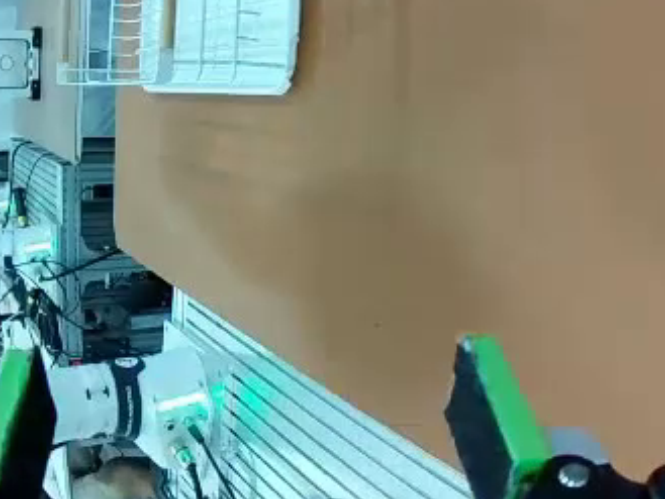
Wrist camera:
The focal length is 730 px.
What's the depth to the surface at <35, 83>? I need it in millimeters. No need to be exact.
2384 mm.
Please tell me whether the surface at <635, 142> or the surface at <403, 267> is farther from the camera.
The surface at <403, 267>.
What's the camera's distance to the surface at <106, 116>? I need it in millimeters. No need to be exact.
2139 mm.
Has the surface at <106, 425> got more than 700 mm of space between it and the camera? Reply YES or NO.
YES.
